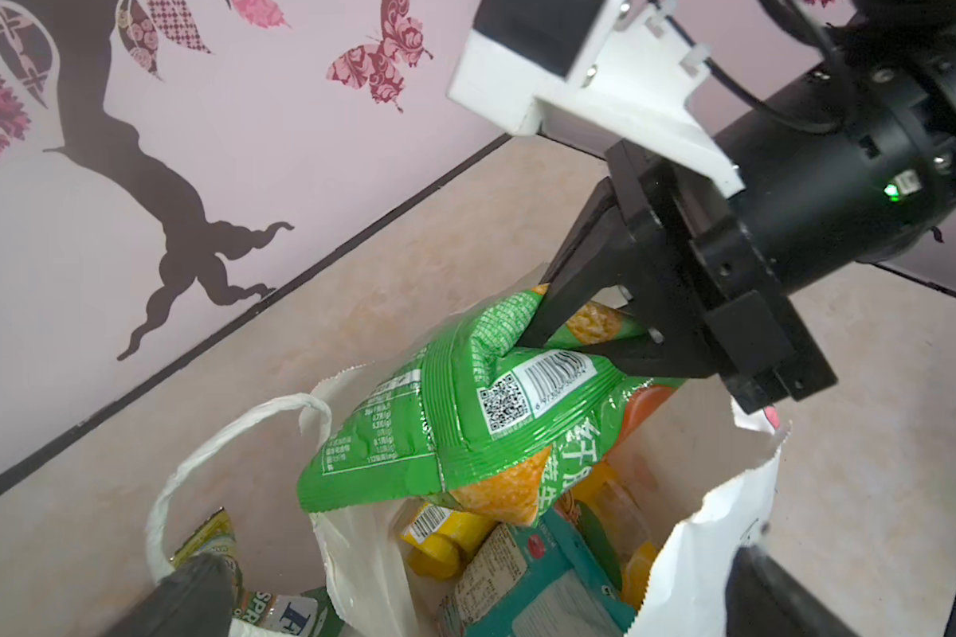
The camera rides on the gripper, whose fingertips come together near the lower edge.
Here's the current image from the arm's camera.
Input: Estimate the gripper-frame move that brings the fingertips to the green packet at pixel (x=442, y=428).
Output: 0.7 cm to the left, then 3.4 cm down, then 7.8 cm forward.
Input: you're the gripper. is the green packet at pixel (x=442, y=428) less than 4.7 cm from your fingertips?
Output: No.
